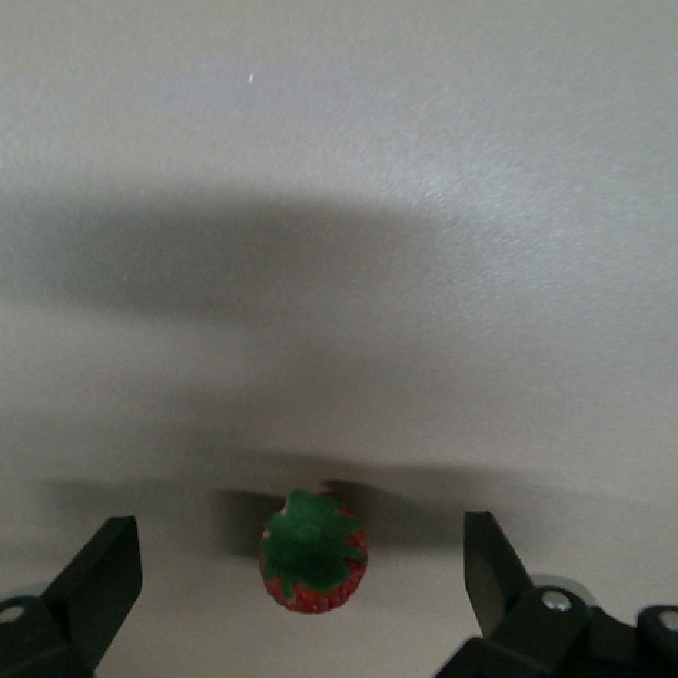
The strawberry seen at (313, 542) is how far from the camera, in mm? ~149mm
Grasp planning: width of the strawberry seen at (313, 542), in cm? ~2.9cm
